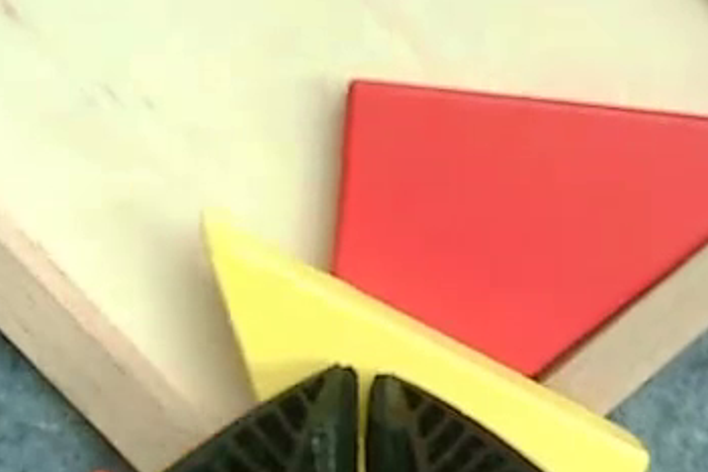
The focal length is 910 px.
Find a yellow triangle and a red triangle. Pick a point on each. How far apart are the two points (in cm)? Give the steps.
Yellow triangle: pixel (300, 323), depth: about 12.1 cm
Red triangle: pixel (506, 221), depth: about 12.8 cm
Offset across the image: about 3.1 cm
Depth offset = 12.8 - 12.1 = 0.7 cm
Distance = sqrt(offset across the image^2 + depth offset^2) = sqrt(3.1^2 + 0.7^2) = 3.2 cm
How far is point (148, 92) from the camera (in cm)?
13.2
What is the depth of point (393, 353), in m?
0.121
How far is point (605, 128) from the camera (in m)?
0.126
